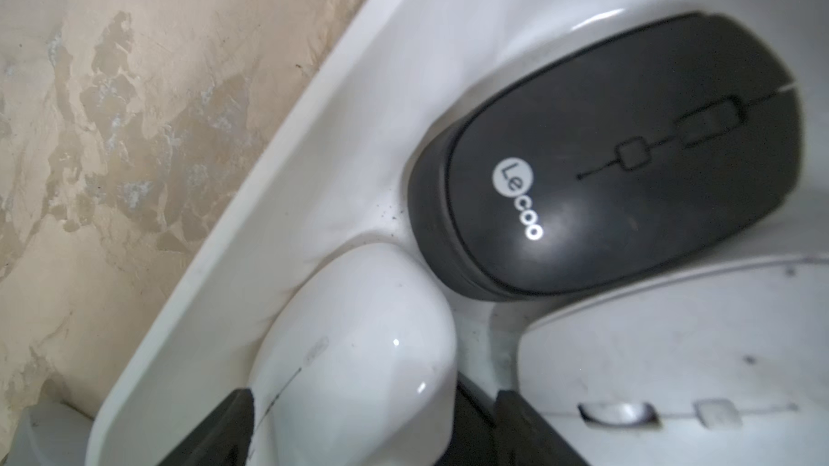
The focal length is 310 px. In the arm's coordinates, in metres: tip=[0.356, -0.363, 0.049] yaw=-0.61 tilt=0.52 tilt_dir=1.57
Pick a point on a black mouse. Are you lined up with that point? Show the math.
Black mouse: at (635, 151)
Spot straight below the gripper: (398, 366)
Error right in the image ≈ 0.063 m
Error up in the image ≈ 0.070 m
Image right, in the arm's axes = (cos(yaw), sin(yaw)) = (cos(-0.61), sin(-0.61)) = (0.820, -0.573)
Image up, in the arm's axes = (-sin(yaw), cos(yaw)) = (0.573, 0.820)
Move = error right × image right + error up × image up = 0.063 × (0.820, -0.573) + 0.070 × (0.573, 0.820) = (0.092, 0.021) m
Goal = tip + move = (0.356, -0.363) + (0.092, 0.021) = (0.448, -0.342) m
Distance to move = √(0.092² + 0.021²) = 0.094 m
Lined up (within 0.02 m)? 0.094 ≥ 0.02, so no
